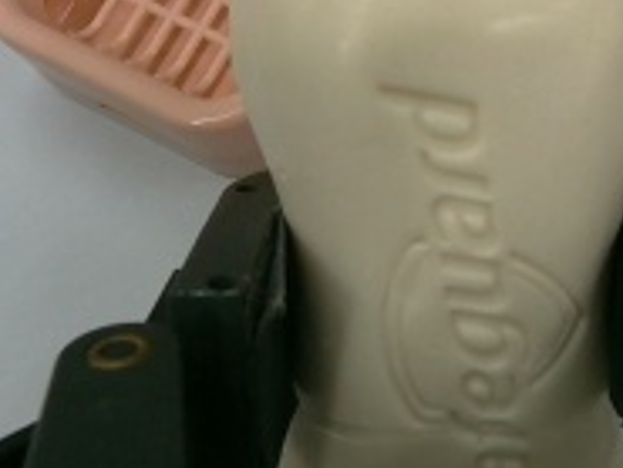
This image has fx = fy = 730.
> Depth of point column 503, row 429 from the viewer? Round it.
Close to 8 cm.
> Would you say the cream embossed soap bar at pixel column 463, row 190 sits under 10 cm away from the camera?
Yes.
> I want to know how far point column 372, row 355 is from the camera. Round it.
That's 9 cm.
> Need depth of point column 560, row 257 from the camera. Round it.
Around 8 cm.
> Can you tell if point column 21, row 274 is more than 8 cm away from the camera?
Yes.
